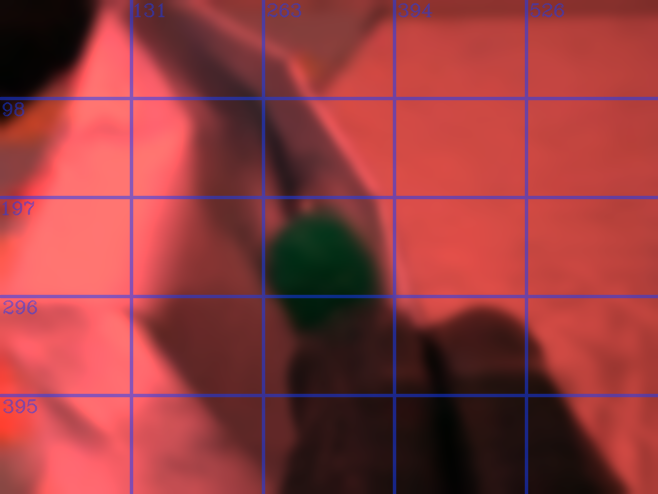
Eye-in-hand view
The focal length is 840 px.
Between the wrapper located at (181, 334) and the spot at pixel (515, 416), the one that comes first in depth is the spot at pixel (515, 416).
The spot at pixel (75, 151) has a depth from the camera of 116 millimetres.
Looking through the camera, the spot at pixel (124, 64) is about 120 millimetres away.
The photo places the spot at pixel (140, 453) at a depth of 98 millimetres.
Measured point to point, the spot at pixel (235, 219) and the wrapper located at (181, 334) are 24 millimetres apart.
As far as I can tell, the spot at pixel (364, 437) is 67 millimetres from the camera.
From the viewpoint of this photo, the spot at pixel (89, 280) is 101 millimetres away.
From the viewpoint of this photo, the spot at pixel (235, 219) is 119 millimetres away.
